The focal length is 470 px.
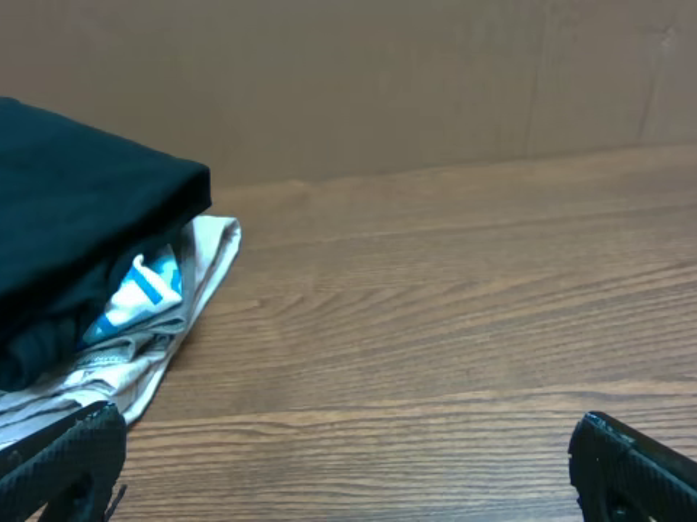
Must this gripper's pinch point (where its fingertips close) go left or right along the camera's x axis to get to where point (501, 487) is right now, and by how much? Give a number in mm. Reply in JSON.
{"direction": "right", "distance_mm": 82}

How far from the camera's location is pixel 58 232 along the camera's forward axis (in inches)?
11.35

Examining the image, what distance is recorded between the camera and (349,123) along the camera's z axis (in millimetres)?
579

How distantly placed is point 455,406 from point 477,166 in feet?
1.27

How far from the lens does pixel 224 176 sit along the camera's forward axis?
616 millimetres

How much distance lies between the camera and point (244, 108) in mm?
564

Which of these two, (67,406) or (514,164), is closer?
(67,406)

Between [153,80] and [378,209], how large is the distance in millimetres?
299

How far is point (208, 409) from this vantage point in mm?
314

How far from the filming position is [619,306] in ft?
1.17

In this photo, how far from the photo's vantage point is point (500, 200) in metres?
0.52

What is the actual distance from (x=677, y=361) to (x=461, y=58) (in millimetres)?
387

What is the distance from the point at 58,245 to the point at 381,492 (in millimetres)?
234

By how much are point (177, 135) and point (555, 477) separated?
0.54 metres

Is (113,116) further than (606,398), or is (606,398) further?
(113,116)

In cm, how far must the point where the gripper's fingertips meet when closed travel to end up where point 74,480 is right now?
4.9

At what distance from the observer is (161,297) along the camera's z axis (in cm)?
31.4

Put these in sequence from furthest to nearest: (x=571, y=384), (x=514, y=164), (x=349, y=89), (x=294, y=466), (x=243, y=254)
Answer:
1. (x=514, y=164)
2. (x=349, y=89)
3. (x=243, y=254)
4. (x=571, y=384)
5. (x=294, y=466)

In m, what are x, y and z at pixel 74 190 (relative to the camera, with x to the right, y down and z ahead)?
(-0.187, -0.048, 0.322)

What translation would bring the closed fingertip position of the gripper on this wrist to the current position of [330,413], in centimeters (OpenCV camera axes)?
(-1.1, 6.4, 20.5)

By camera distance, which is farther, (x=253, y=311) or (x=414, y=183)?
(x=414, y=183)

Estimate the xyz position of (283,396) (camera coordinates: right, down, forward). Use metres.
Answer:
(-0.043, 0.091, 0.317)

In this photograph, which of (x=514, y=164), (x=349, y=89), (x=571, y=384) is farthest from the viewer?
(x=514, y=164)

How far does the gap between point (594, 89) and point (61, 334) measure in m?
0.60

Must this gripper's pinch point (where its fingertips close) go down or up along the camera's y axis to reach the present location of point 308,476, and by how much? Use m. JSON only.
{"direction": "down", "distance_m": 0.088}

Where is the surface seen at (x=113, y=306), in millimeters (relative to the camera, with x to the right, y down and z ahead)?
(-149, 29, 300)

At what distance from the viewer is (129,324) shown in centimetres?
30.8
